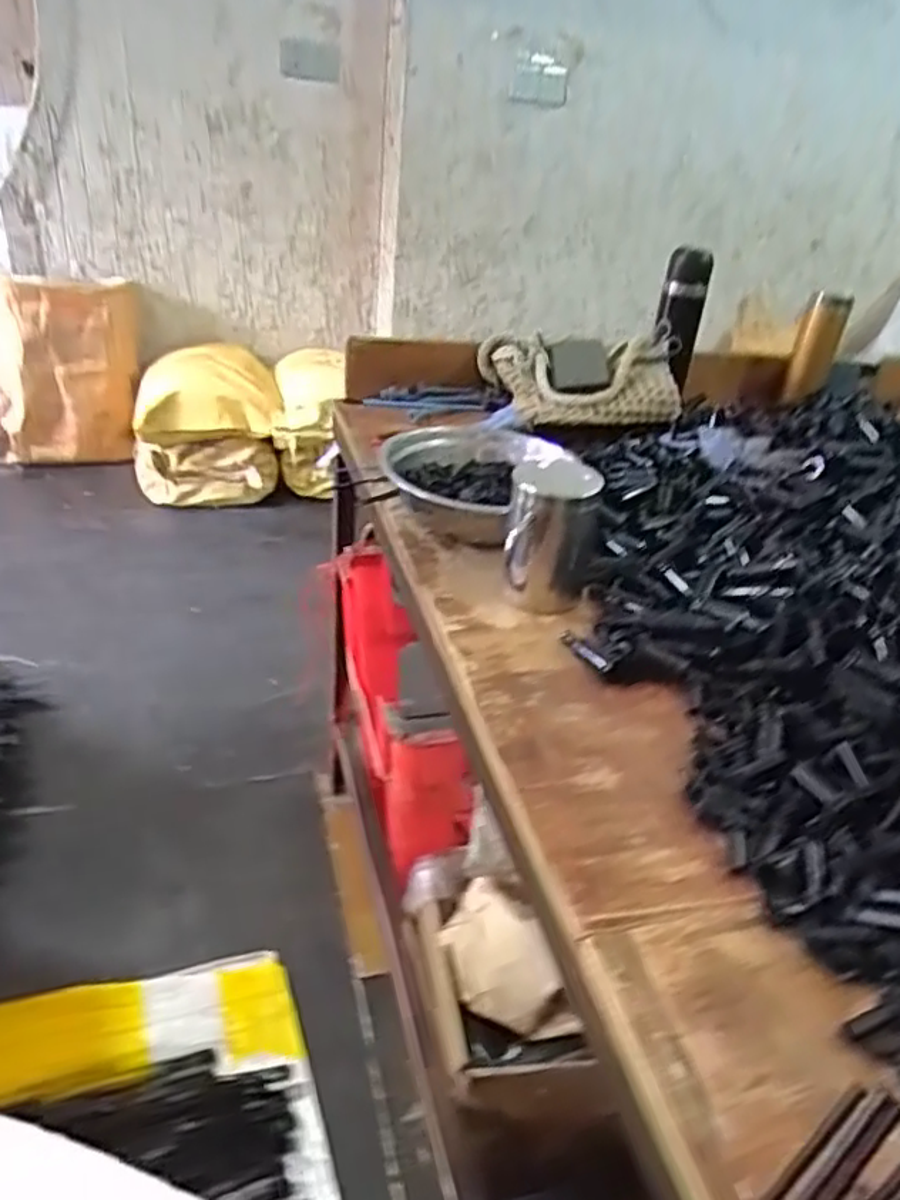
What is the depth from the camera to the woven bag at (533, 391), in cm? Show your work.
Opposite edges: (484, 381), (674, 381)
Physical span across the line of sight ≈ 26.5 cm
Apparent span = 674 - 484 = 190 px
Focal length ≈ 810 px
Distance from the camera = focal length · physical span / apparent span = 810 · 26.5 / 190 = 113.0 cm
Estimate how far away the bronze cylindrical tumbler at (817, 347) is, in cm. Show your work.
Opposite edges: (832, 293), (795, 402)
Physical span across the line of sight ≈ 18.2 cm
Apparent span = √((832 - 795)² + (402 - 293)²) = 115 px
Distance from the camera = focal length · physical span / apparent span = 810 · 18.2 / 115 = 128.2 cm
